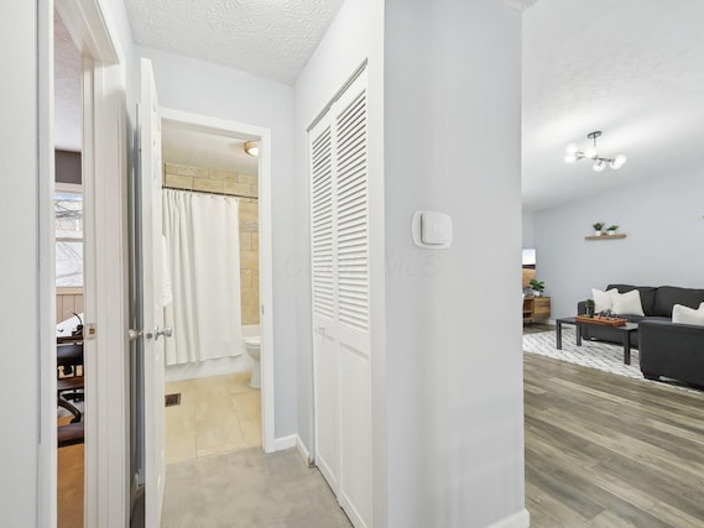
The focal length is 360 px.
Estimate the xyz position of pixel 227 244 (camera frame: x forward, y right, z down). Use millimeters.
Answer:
(4021, -1378, -218)

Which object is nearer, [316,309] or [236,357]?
[316,309]

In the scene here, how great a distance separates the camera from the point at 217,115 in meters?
2.20

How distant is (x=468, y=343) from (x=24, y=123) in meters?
1.45

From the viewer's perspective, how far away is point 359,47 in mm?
1479

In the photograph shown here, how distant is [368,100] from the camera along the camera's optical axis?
55.0 inches

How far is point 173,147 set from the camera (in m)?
3.36

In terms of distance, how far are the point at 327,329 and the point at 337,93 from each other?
1.18 m

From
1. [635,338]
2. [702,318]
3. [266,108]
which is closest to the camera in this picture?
[266,108]

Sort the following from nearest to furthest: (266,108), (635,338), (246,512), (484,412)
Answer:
(484,412)
(246,512)
(266,108)
(635,338)

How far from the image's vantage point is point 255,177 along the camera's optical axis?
4.28 m

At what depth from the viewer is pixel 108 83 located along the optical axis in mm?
1515

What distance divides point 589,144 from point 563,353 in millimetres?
2633

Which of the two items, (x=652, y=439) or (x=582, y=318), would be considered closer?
(x=652, y=439)

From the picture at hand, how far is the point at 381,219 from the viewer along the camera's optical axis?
1.31 metres

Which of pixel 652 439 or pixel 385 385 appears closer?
pixel 385 385

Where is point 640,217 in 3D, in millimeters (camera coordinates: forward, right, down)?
(5904, 4836, -786)

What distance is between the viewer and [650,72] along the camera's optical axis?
2.93 meters

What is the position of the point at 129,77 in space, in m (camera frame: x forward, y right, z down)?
(1.82, -1.10, -0.93)

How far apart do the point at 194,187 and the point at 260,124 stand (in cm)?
203

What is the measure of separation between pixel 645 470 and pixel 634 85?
3.07 meters

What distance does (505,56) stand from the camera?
5.03ft

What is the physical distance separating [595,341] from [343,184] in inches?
206
